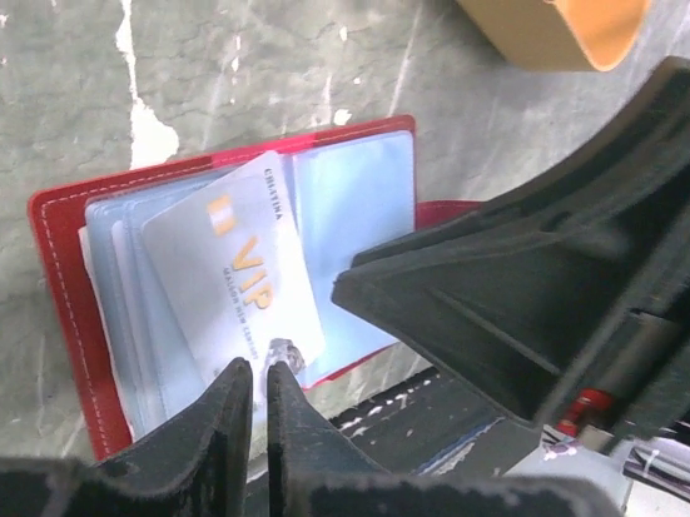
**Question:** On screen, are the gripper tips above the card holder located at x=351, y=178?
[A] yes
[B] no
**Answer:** B

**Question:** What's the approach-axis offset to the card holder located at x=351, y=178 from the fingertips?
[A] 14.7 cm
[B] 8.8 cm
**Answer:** B

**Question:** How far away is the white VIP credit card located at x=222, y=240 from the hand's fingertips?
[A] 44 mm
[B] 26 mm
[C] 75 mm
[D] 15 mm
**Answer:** A

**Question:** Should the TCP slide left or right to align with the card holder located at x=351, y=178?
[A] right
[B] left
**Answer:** A

